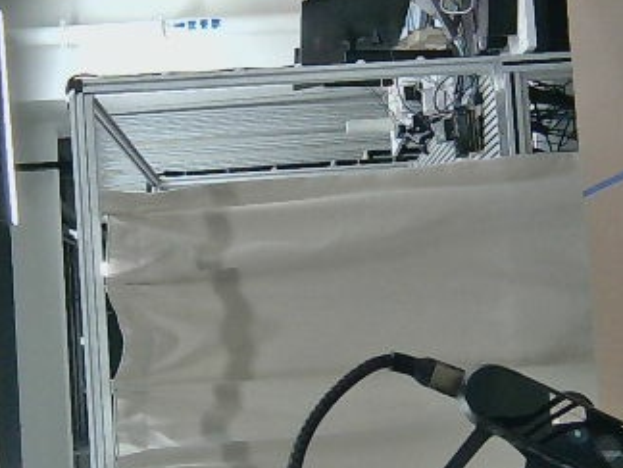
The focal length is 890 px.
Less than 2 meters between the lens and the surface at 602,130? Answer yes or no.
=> yes
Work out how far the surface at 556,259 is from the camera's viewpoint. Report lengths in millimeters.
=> 1904 millimeters
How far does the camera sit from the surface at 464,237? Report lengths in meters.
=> 1.905 meters
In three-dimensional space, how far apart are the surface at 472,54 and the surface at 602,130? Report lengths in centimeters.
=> 97.1 centimeters
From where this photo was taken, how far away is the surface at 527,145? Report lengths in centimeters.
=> 200.7 centimeters
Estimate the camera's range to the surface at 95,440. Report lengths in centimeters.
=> 184.5 centimeters
